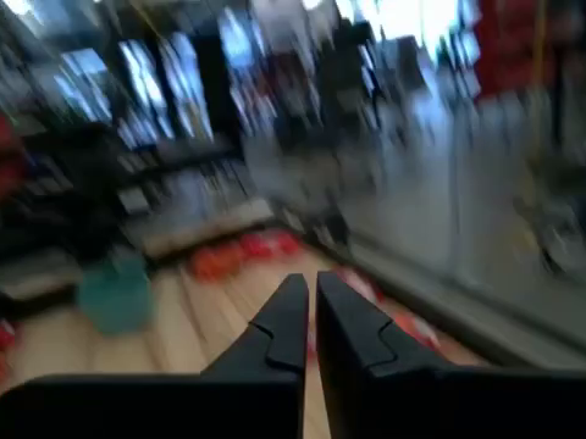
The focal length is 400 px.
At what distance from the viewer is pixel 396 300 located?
1.760 ft

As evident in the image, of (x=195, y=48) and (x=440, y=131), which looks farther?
(x=440, y=131)

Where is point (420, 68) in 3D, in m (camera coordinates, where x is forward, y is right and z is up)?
(3.916, 1.214, 1.445)

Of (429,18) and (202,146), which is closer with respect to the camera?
(202,146)

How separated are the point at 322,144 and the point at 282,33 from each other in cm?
106.9

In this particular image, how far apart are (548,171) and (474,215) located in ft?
2.59

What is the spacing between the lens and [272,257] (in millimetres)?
718

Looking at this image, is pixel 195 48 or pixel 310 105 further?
pixel 310 105

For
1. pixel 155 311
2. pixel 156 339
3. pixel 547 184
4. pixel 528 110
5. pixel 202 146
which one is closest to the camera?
pixel 156 339

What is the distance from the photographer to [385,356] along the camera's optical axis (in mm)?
63

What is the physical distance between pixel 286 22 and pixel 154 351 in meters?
3.63

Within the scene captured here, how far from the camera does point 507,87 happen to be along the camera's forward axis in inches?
137.77

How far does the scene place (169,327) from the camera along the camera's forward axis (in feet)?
1.85

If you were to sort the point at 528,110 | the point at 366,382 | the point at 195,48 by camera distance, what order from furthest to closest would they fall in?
the point at 528,110
the point at 195,48
the point at 366,382

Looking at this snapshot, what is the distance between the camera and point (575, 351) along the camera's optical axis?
1.48 m

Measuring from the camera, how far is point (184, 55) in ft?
6.81

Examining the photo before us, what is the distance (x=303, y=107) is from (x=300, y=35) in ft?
2.07

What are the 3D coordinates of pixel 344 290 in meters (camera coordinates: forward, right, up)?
(0.093, 0.012, -0.017)

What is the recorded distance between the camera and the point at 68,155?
0.54 m

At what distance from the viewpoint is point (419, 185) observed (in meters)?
3.36

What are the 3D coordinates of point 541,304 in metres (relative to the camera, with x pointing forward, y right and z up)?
(1.762, 1.051, -0.362)

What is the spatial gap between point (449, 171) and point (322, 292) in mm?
3724

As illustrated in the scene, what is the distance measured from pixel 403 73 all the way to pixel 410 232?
2.00 metres
